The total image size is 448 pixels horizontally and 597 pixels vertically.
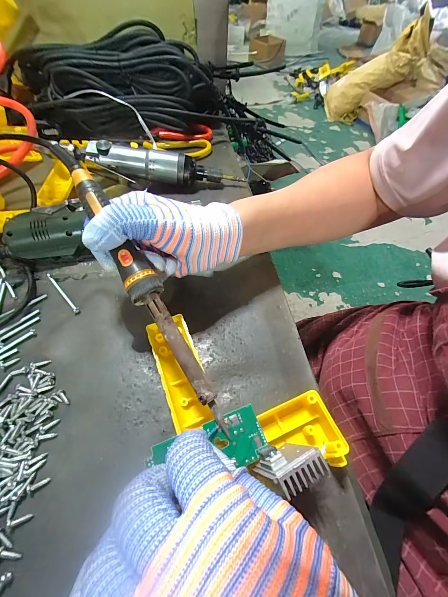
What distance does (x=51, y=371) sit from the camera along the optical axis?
0.23m

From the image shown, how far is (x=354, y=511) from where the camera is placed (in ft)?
0.60

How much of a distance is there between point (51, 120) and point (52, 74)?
0.215ft

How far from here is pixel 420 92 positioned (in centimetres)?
186.1

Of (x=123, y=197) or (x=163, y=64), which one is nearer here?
(x=123, y=197)

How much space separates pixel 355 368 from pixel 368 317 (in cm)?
9.3

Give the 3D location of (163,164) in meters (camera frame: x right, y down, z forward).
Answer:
(-0.083, -0.183, 0.362)

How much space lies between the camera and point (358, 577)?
6.50 inches

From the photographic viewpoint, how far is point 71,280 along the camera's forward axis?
0.28m

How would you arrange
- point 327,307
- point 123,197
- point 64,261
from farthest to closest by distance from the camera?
point 327,307 > point 64,261 > point 123,197

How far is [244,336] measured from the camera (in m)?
0.25

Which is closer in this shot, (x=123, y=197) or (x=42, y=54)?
(x=123, y=197)

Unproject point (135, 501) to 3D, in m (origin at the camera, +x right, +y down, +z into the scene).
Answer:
(-0.038, 0.087, 0.113)

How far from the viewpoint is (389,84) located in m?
2.03

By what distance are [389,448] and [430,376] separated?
77 mm

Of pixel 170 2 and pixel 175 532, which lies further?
pixel 170 2

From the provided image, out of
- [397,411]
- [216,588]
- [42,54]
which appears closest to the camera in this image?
[216,588]

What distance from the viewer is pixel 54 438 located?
19.9 cm

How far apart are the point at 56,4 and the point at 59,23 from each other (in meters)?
0.02

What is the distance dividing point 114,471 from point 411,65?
2.91m

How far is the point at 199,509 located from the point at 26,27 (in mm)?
704

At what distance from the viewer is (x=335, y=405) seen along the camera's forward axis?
0.31m

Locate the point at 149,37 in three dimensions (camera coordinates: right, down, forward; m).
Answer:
(-0.119, -0.413, 0.421)
